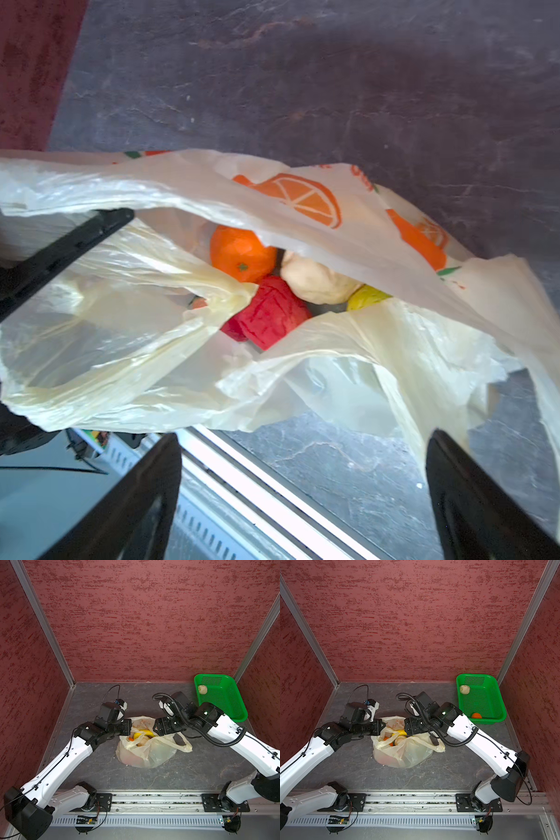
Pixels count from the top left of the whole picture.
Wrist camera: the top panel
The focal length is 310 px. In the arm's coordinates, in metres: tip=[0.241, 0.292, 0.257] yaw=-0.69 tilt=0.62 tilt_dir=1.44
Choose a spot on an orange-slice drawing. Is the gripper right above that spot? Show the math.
Orange-slice drawing: at (302, 198)
Where the gripper would land: (382, 336)
Error right in the picture: about -0.019 m
Error up in the picture: about 0.089 m
Picture right, in the arm's axes = (cos(yaw), sin(yaw)) = (cos(-0.69), sin(-0.69)) = (0.771, -0.637)
Picture up, in the arm's axes = (-sin(yaw), cos(yaw)) = (0.637, 0.771)
Move = error right * picture right + error up * picture up = -0.019 * (0.771, -0.637) + 0.089 * (0.637, 0.771) = (0.042, 0.081) m
Target = tip + move = (0.241, 0.292) + (0.042, 0.081) = (0.283, 0.373) m
Length of the move = sqrt(0.042^2 + 0.081^2) = 0.091 m
Lined up (within 0.02 m)? 0.091 >= 0.02, so no
